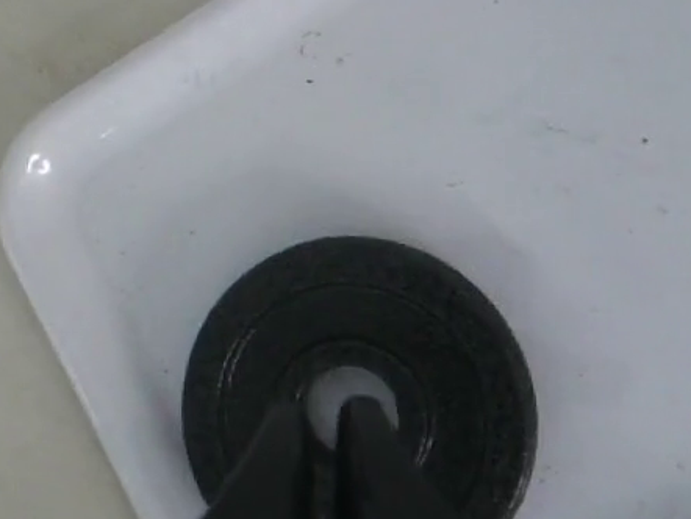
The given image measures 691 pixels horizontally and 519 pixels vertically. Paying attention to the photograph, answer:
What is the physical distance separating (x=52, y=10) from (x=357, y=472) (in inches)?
7.64

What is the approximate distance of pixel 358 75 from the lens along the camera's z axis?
0.21 meters

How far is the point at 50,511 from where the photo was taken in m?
0.23

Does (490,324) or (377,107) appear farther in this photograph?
(377,107)

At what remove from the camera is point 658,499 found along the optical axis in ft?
0.66

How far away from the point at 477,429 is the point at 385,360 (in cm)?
2.8

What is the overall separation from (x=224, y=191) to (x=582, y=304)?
102 mm

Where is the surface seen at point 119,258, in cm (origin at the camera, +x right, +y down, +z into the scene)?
(-6.6, 0.0, 22.3)

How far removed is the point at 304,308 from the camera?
0.20 metres

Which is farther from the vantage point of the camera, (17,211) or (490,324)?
(17,211)

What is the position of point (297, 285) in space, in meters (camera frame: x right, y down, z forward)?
(-0.012, 0.007, 0.201)

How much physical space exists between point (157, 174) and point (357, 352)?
0.08m

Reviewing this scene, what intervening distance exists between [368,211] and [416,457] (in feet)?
0.22

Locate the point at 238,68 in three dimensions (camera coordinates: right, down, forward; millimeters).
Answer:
(-31, -55, 219)

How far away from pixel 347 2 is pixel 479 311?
0.09 m

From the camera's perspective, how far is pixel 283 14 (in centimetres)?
21.6

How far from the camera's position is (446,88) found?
0.690 ft

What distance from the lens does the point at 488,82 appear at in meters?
0.21

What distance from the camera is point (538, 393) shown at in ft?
0.67

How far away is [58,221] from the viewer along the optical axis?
225 millimetres

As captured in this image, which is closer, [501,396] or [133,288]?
[501,396]
